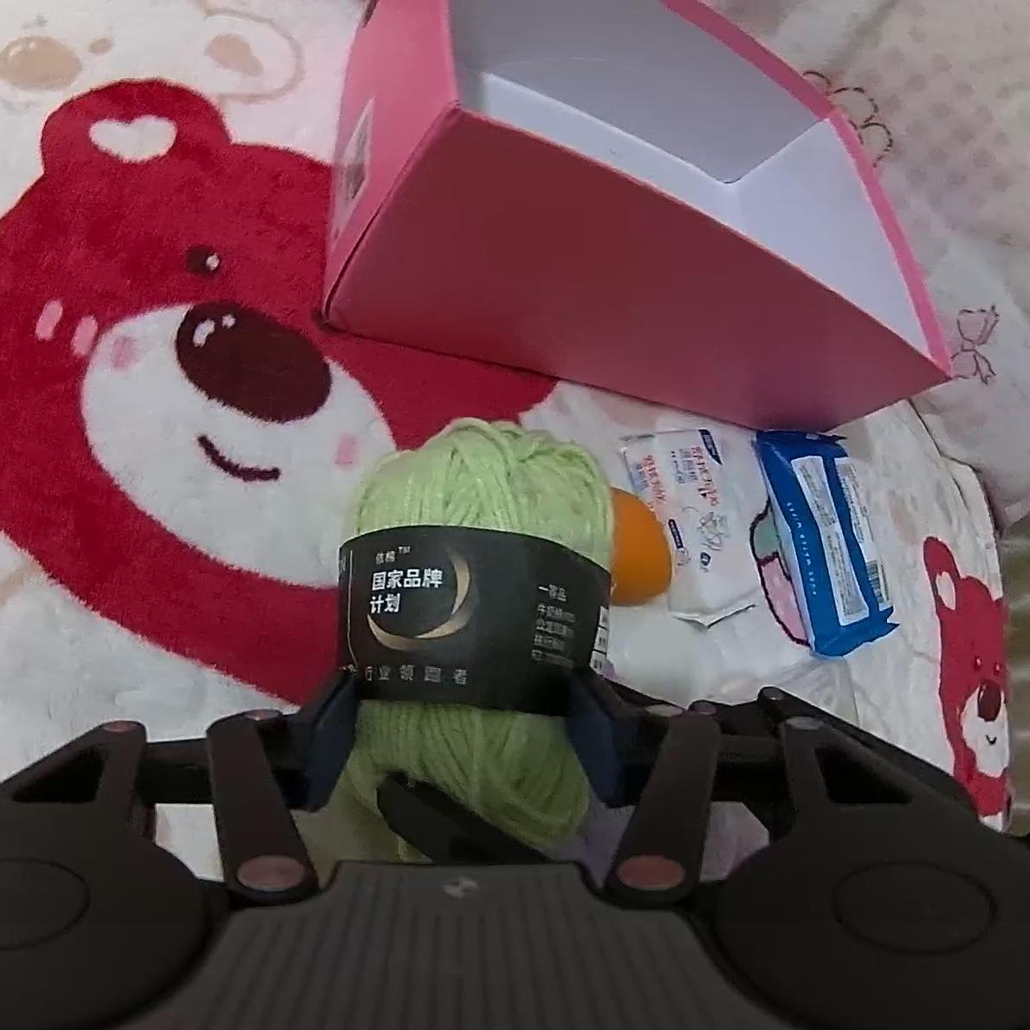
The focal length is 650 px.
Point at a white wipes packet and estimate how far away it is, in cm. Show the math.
Pixel: (677, 475)
Endpoints: (666, 431), (723, 618)
Apparent size = √((723 - 666)² + (618 - 431)²) = 195 px
Actual size ≈ 8.0 cm
Distance from the camera = focal length × actual size / apparent size = 650 × 8.0 / 195 = 26.7 cm
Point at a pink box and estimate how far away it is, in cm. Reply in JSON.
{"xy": [605, 193], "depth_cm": 15.1}
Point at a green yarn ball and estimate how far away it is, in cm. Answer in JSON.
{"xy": [509, 767], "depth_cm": 13.4}
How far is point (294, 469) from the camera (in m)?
0.20
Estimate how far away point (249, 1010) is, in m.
0.04
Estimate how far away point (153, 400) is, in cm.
17.9
